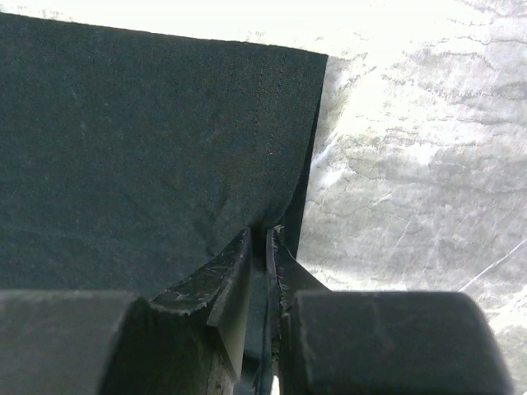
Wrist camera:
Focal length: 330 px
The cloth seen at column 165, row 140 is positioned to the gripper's left.
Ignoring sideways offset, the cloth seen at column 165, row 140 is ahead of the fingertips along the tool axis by 0.026 meters.
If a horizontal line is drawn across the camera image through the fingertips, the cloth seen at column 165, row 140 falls above it.
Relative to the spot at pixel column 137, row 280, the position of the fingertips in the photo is higher.
